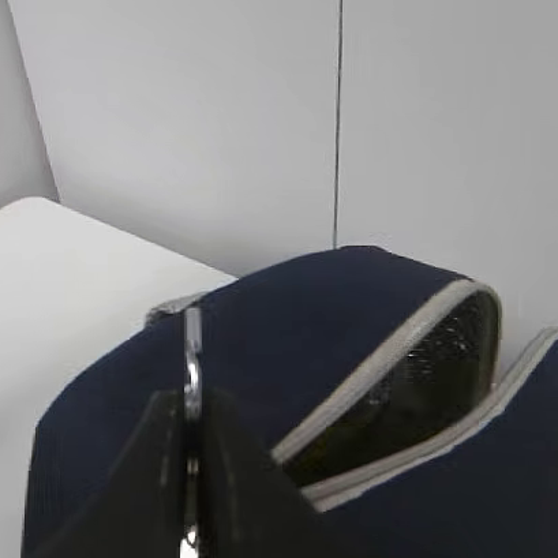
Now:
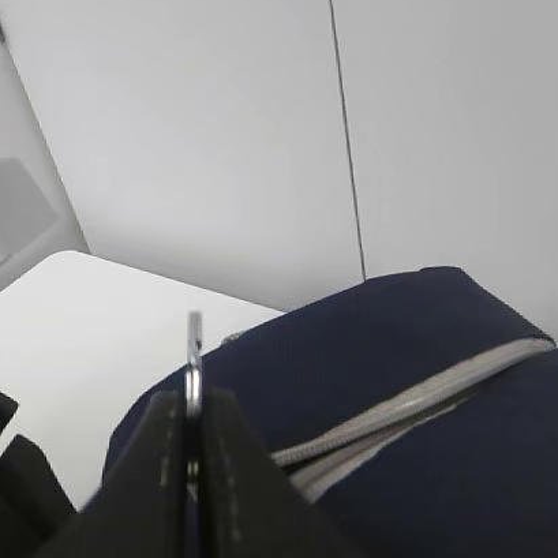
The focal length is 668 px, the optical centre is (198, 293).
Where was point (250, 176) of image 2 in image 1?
[233, 141]
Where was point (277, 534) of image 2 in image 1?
on the gripper
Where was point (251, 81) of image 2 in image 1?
[248, 41]
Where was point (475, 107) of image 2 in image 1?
[468, 93]
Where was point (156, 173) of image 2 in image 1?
[137, 127]
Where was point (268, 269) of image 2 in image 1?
[238, 239]
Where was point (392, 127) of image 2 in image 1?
[383, 105]
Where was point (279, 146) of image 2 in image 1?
[267, 113]
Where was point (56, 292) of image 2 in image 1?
[20, 237]
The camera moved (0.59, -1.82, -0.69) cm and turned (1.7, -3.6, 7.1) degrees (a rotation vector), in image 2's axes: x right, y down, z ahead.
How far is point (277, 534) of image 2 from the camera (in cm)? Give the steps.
Match in image 1: it moves with the camera, so can't triangulate
Estimated depth ~ 7.4 cm
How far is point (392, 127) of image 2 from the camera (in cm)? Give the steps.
Match in image 1: (383, 105)
Lens distortion: small
Without the rotation = (383, 105) rotated by (-1.7, 3.6, -7.1) degrees = (403, 99)
Shift in y = 99 - 127 = -28 px
Pixels from centre = 99 - 293 = -194 px
Depth = (focal length * move down - pixels from centre * move ahead) / shift = (668 * (-1.82) - (-194) * (-0.69)) / (-28) = (-1215.76 - 133.86) / (-28) = -1349.62 / (-28) = 48.2 cm
